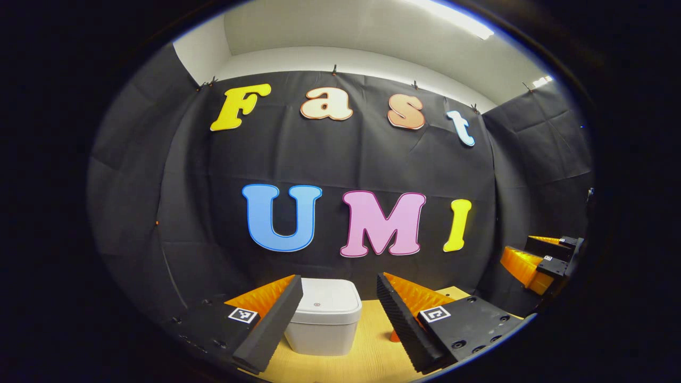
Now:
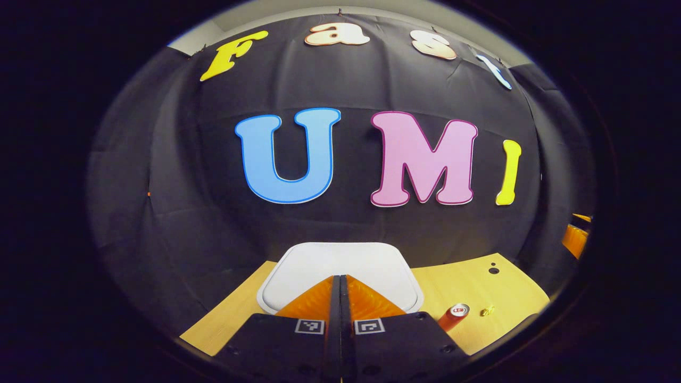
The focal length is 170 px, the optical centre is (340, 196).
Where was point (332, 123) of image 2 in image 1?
[315, 198]
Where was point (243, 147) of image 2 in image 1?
[248, 206]
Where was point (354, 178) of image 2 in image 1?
[328, 236]
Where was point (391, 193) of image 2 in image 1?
[354, 248]
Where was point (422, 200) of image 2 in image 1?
[378, 252]
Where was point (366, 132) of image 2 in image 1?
[339, 204]
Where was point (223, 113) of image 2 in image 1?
[232, 172]
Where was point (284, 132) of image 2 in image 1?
[280, 200]
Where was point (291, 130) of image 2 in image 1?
[286, 199]
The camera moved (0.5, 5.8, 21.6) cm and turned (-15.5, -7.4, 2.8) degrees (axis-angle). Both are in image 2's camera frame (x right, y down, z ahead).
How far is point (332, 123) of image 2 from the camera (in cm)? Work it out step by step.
Same point in image 1: (315, 198)
Lens distortion: too large to triangulate
Depth: about 42.2 cm
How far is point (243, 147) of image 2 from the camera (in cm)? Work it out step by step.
Same point in image 1: (248, 206)
Lens distortion: too large to triangulate
Depth: about 45.0 cm
